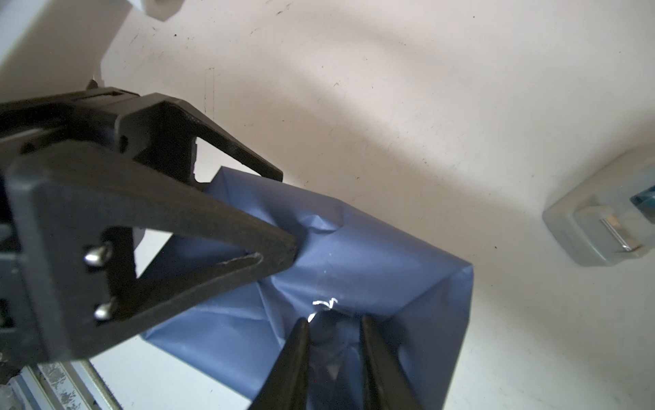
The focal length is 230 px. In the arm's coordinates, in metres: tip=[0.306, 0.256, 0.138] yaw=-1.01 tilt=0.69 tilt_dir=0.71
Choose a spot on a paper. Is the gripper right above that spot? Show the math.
Paper: pixel (372, 270)
Where the gripper would land: (333, 331)
Error right in the image ≈ 0.017 m
Error up in the image ≈ 0.023 m
Image right, in the arm's axes = (cos(yaw), sin(yaw)) = (cos(-1.01), sin(-1.01)) = (0.532, -0.847)
Image up, in the arm's axes = (-sin(yaw), cos(yaw)) = (0.847, 0.532)
Move = error right * image right + error up * image up = 0.017 * (0.532, -0.847) + 0.023 * (0.847, 0.532) = (0.029, -0.002) m
New position = tip + move = (0.306, 0.256) + (0.029, -0.002) = (0.335, 0.254) m
Distance to move = sqrt(0.029^2 + (-0.002)^2) = 0.029 m
Lined up (within 0.02 m)? 0.029 >= 0.02, so no
